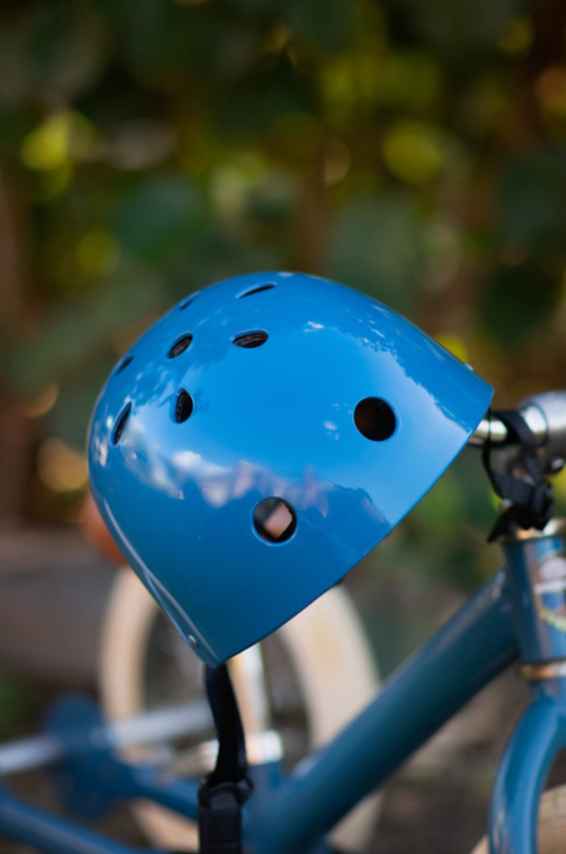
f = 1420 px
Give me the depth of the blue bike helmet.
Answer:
roughly 868 millimetres
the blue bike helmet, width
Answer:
roughly 193 millimetres
